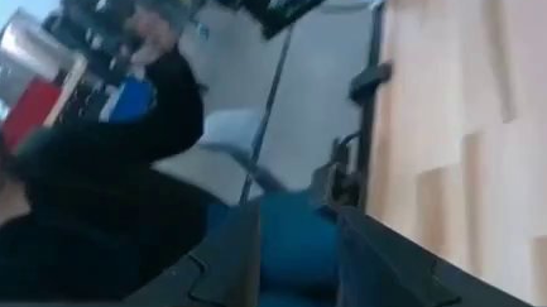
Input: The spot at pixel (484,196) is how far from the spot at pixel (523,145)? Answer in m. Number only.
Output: 0.047
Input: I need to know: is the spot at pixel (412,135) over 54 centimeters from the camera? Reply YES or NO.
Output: NO
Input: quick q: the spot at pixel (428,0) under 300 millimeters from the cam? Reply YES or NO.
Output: NO
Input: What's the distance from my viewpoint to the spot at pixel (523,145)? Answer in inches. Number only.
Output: 12.4
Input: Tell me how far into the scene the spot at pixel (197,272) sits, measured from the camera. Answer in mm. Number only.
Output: 69
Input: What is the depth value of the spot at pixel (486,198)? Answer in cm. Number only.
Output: 31.5
